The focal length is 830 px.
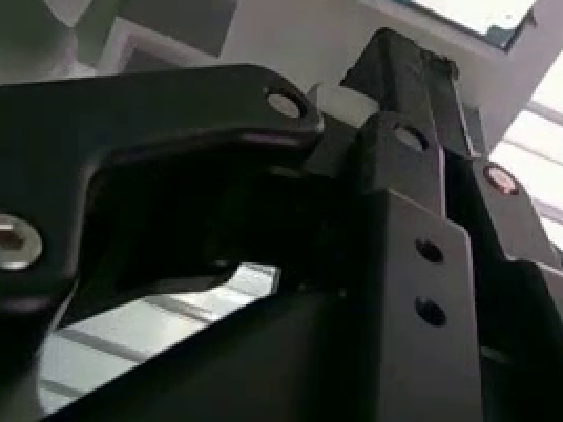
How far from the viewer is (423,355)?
7.7cm

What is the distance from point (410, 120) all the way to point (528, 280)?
0.120 feet

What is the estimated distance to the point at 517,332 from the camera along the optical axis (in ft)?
0.320

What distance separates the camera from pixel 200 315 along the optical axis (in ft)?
1.258

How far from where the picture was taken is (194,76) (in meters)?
0.109

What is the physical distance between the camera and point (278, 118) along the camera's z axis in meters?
0.109

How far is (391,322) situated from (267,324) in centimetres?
1.3

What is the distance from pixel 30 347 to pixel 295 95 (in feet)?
0.184

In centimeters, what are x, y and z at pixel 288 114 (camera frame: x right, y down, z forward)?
(0.1, -1.3, 11.1)

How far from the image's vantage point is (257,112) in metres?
0.107

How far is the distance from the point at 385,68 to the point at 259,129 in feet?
0.165

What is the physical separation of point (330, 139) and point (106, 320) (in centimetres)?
28.8

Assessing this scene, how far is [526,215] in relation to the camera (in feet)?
0.393

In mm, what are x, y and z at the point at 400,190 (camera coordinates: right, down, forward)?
(15, -3, 105)

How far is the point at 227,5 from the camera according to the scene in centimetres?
27.5

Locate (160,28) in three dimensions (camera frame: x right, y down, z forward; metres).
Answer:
(-0.036, -0.055, 0.249)

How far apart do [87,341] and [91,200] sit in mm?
322

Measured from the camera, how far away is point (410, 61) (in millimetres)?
152
